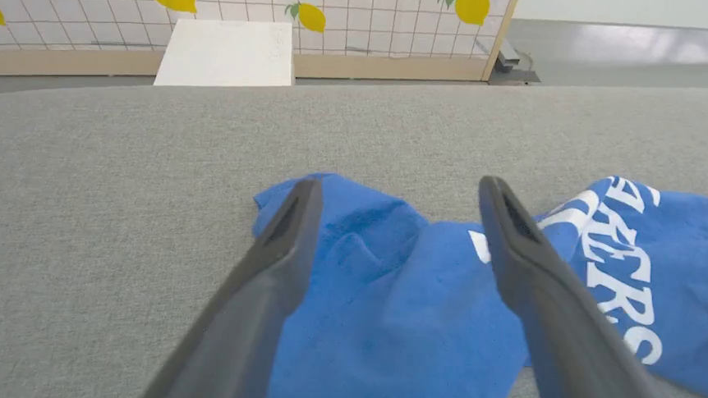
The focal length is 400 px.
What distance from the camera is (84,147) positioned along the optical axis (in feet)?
0.985

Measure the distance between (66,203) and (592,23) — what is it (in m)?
1.276

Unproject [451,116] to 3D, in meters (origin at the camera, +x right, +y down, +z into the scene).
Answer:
(0.087, -0.075, 0.349)

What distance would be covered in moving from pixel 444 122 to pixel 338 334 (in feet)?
0.675

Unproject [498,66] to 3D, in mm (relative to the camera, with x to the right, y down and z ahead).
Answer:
(364, -338, 967)

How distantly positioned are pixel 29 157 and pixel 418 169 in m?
0.278

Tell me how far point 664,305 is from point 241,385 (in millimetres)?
241

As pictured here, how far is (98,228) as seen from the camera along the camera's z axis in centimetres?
25.7

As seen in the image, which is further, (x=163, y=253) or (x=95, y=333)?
(x=163, y=253)

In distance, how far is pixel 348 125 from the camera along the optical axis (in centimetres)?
33.1

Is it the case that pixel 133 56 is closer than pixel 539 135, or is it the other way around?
pixel 539 135

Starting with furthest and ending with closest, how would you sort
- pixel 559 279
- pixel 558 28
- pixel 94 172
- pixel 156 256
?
1. pixel 558 28
2. pixel 94 172
3. pixel 156 256
4. pixel 559 279

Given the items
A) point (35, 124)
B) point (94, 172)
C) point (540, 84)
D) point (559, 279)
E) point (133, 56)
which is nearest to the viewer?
point (559, 279)

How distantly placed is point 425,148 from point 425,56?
0.645m

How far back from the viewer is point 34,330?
0.221 metres

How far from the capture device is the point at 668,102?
0.400 meters

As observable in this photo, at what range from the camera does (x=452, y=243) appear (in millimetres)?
233

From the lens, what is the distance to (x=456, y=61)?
90.2 centimetres

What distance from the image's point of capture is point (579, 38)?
113.0 centimetres

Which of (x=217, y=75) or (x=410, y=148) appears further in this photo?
(x=217, y=75)

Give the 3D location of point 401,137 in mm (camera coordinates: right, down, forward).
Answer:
(38, -51, 322)

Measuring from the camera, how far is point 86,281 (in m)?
0.237

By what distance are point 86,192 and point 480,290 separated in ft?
0.835
